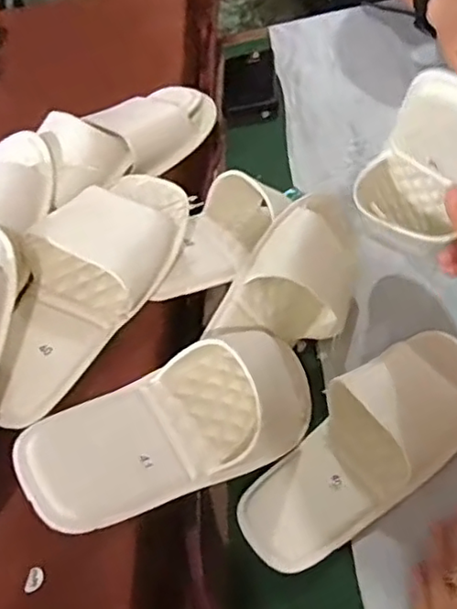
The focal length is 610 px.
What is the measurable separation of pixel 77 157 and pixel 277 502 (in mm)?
331

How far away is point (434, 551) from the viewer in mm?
367

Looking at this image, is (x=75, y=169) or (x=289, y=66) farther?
(x=289, y=66)

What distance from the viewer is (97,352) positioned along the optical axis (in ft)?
1.546

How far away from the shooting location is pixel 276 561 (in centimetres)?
41.5

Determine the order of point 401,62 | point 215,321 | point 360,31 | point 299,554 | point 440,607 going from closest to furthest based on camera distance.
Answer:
point 440,607 < point 299,554 < point 215,321 < point 401,62 < point 360,31

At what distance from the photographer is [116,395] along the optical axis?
0.434 metres

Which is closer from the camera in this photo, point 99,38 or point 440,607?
point 440,607

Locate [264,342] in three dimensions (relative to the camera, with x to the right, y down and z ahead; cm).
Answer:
(3.0, 3.0, 47.6)

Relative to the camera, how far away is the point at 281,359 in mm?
478

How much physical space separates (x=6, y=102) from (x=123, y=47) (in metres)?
0.165

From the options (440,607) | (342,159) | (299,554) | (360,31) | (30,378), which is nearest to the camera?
(440,607)

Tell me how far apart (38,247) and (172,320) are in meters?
0.118

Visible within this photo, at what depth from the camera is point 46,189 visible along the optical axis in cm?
52.9

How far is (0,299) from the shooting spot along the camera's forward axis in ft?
1.468

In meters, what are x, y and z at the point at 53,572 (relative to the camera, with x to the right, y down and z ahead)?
(-0.102, 0.162, 0.382)

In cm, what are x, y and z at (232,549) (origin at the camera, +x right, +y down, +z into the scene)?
(0.5, 18.4, 45.5)

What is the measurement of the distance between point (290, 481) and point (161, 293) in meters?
0.181

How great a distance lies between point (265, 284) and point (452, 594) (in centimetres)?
28.2

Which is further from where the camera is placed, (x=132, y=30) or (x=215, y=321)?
(x=132, y=30)

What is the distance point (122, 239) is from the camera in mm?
469

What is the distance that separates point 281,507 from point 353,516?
0.172ft

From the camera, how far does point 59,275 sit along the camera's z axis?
1.664 feet
